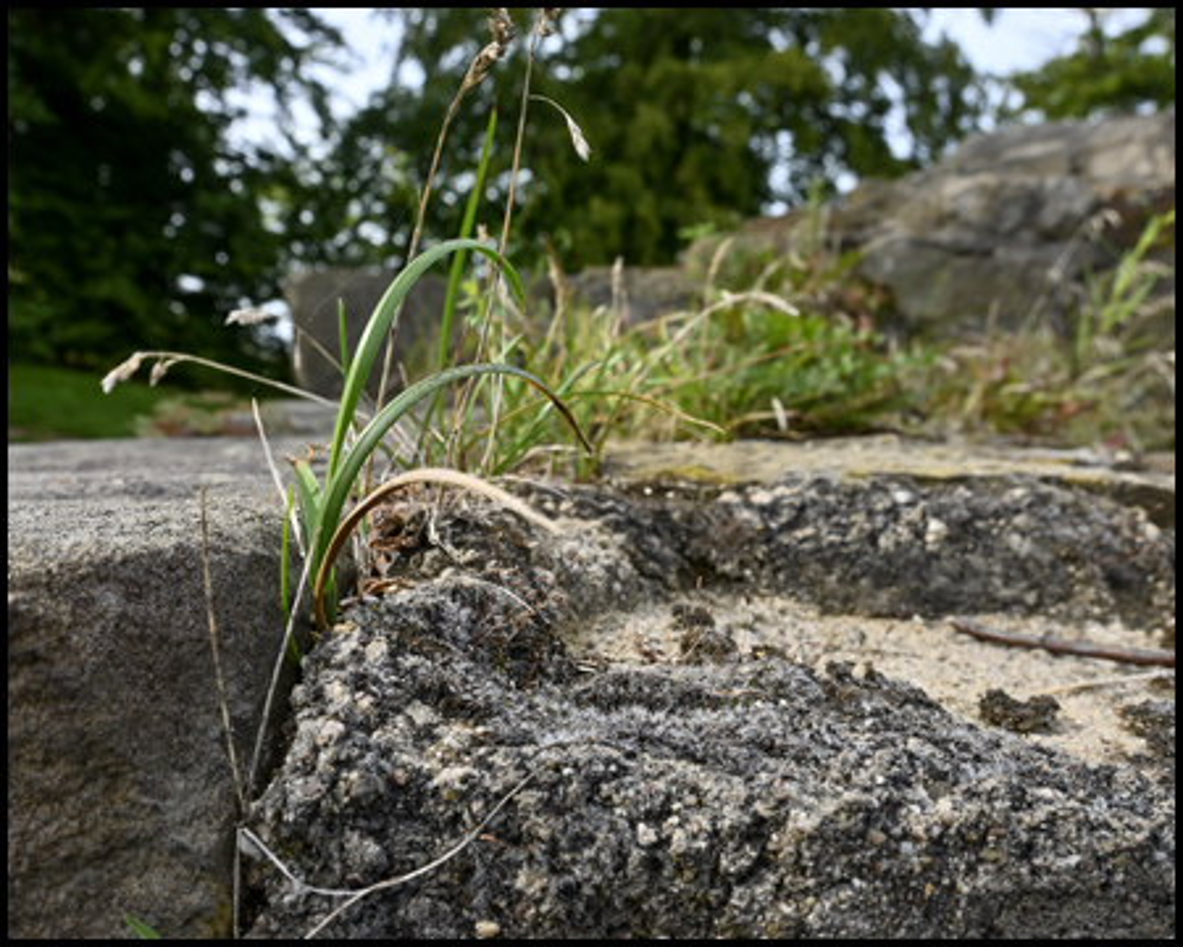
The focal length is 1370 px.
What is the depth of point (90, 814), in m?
0.534
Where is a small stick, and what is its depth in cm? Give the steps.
Pixel: (219, 656)
Edges: (198, 487), (240, 811)
Span in the image = sqrt((240 - 198)^2 + (811 - 487)^2) = 327 px
Physical span: about 13.0 cm
Distance from the camera = focal length * physical span / span in the image = 1370 * 13.0 / 327 = 54.5 cm
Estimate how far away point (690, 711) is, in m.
0.578
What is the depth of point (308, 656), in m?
0.569
